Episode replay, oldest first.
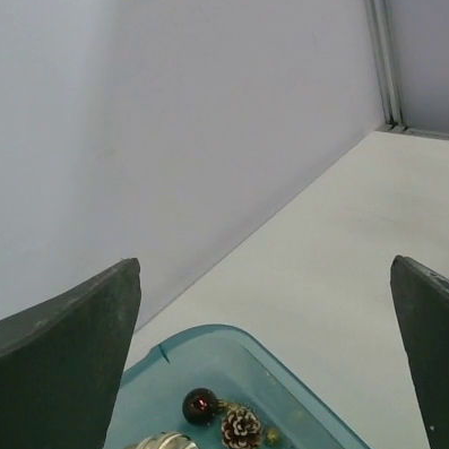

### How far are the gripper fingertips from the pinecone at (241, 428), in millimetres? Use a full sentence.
The straight-line distance between the gripper tips and the pinecone at (241, 428) is 317 mm.

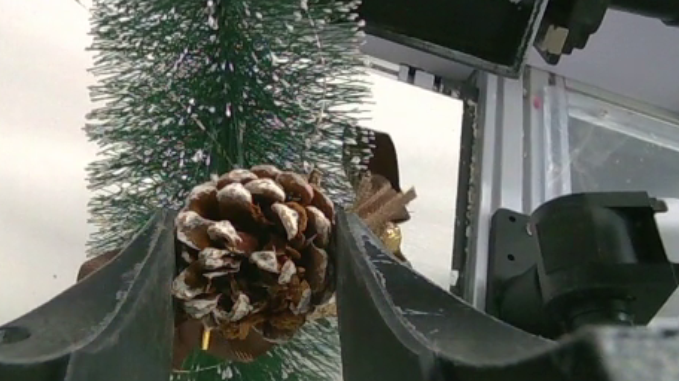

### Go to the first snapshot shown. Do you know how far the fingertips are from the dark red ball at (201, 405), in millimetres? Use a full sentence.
Measured from the fingertips, the dark red ball at (201, 405) is 349 mm away.

